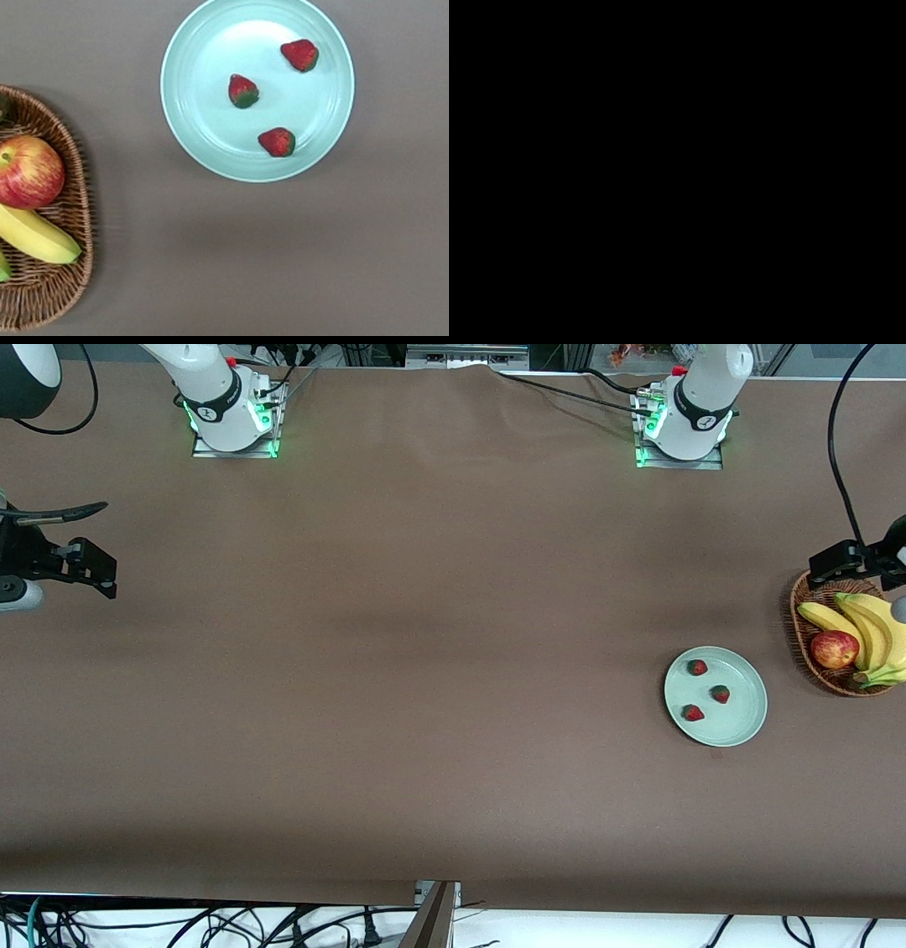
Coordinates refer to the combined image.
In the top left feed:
What's the minimum gripper opening that fits around the plate located at (192, 120)?
[A] 19.9 centimetres [B] 12.4 centimetres
Answer: A
What's the distance to the strawberries located at (300, 56) from the camera position?
[A] 50.8 centimetres [B] 220.5 centimetres [C] 105.9 centimetres
Answer: A
Give the depth of the plate located at (192, 120) relative to the camera.
[A] 7.1 centimetres [B] 27.5 centimetres [C] 14.0 centimetres [D] 54.1 centimetres
Answer: D
